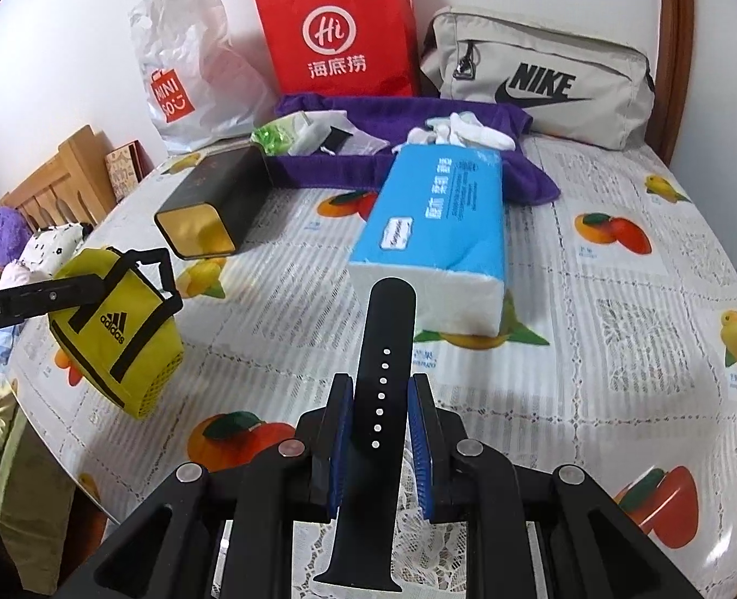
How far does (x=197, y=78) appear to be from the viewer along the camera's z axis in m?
0.393

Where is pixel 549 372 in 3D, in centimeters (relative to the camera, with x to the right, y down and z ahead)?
(10.9, 4.4, 17.8)

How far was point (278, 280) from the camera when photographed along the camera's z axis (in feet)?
0.873

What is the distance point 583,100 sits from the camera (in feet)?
1.076

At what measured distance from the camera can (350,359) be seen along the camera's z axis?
20.7 centimetres

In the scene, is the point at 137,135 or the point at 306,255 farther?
the point at 137,135

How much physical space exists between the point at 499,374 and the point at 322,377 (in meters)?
0.107

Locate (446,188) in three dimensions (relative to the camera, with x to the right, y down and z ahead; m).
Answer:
(0.052, -0.075, 0.212)

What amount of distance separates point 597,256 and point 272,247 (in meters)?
0.287

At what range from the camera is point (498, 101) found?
0.387 meters

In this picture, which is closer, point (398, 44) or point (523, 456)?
point (523, 456)

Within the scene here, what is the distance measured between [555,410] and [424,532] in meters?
0.098

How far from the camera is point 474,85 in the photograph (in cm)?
38.5

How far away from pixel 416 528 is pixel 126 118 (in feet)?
3.553

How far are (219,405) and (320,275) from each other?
0.126 metres

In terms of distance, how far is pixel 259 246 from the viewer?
30.2 centimetres

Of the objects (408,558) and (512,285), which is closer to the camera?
(408,558)

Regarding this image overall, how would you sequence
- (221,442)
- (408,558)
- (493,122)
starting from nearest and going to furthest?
(408,558)
(221,442)
(493,122)

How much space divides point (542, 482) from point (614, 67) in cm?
52.5

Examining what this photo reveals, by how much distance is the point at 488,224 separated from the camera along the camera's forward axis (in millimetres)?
186

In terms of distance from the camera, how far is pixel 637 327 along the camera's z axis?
183 millimetres

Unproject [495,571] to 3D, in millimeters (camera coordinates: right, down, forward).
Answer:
(22, 48, 41)

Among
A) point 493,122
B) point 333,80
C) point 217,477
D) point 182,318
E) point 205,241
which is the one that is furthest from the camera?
point 333,80
